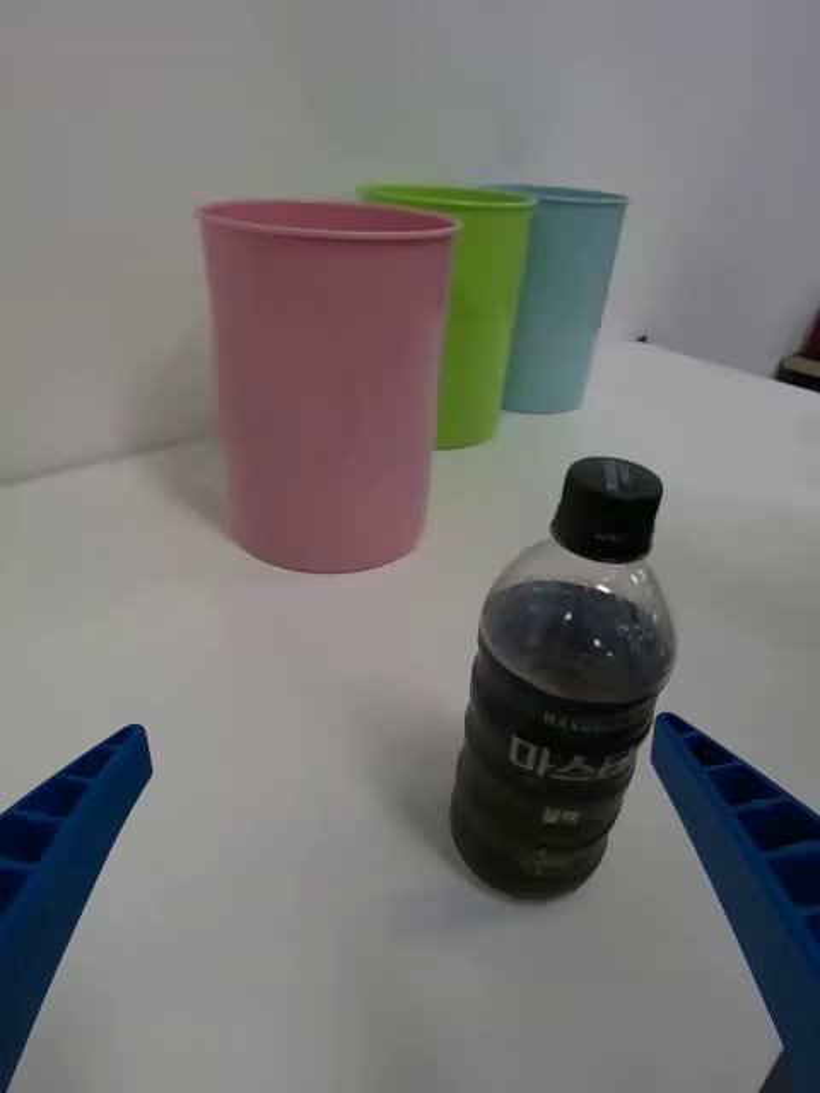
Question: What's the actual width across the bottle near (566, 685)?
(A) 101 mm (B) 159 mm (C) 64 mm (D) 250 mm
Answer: (C) 64 mm

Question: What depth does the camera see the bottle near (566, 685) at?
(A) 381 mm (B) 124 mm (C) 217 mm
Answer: (C) 217 mm

